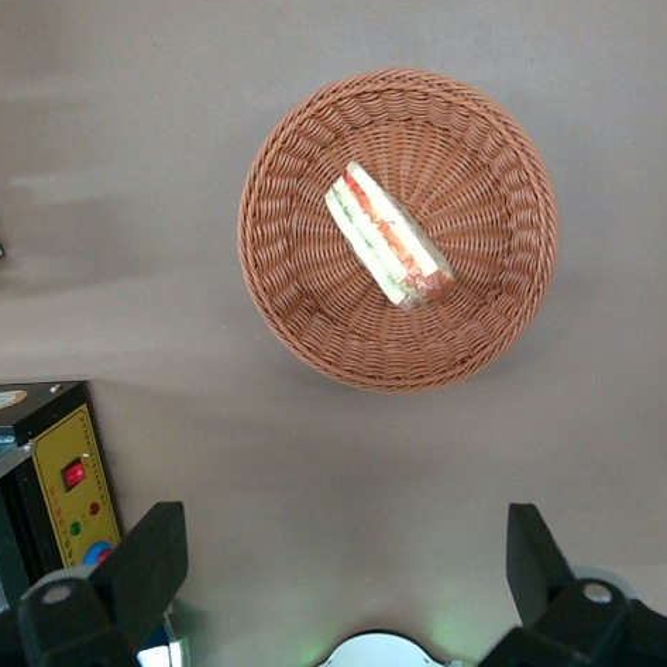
how far to the sandwich at (388, 236) from the fingertips
I need it in millimeters. Tell me briefly.
Answer: The sandwich at (388, 236) lies roughly 321 mm from the fingertips.
